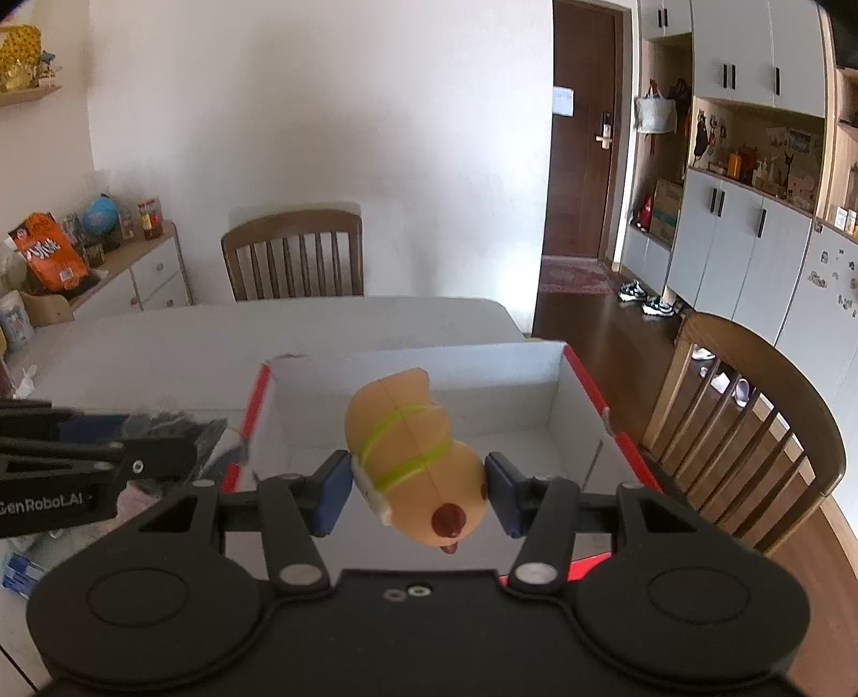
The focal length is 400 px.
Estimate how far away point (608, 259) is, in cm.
287.9
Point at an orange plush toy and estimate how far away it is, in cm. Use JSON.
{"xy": [421, 480], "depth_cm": 12.7}
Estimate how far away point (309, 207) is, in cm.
120.2
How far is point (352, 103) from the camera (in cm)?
101.1
